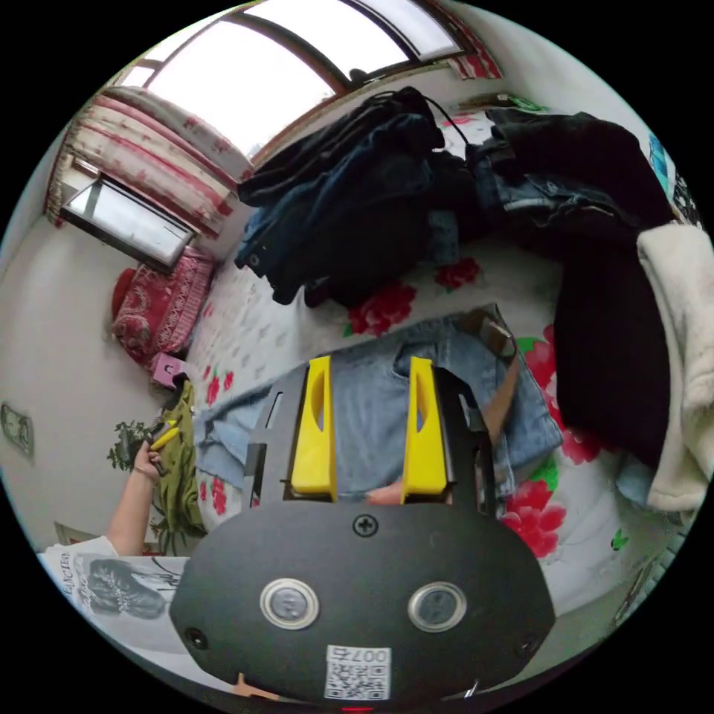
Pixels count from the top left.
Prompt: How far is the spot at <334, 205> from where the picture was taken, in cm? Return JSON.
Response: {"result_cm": 25.2}

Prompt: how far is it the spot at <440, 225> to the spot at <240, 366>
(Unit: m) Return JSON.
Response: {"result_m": 0.738}

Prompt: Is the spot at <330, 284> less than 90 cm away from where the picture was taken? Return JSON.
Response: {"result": true}

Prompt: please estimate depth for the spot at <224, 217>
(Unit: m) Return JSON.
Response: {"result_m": 1.229}

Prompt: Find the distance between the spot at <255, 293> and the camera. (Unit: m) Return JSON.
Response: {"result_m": 0.862}

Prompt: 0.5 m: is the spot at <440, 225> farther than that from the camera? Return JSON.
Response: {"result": false}

